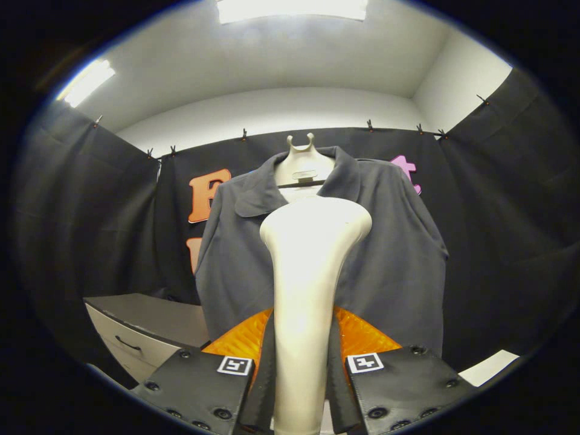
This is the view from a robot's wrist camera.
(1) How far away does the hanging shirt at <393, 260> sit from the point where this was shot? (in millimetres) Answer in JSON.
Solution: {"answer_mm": 291}
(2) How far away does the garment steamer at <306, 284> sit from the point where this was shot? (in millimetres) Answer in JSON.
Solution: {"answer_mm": 112}
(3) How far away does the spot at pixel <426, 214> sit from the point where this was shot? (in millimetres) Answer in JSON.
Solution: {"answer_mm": 307}
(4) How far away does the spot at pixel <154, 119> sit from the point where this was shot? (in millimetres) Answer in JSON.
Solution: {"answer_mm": 1669}
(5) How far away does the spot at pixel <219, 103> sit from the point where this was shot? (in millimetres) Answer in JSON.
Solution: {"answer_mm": 1554}
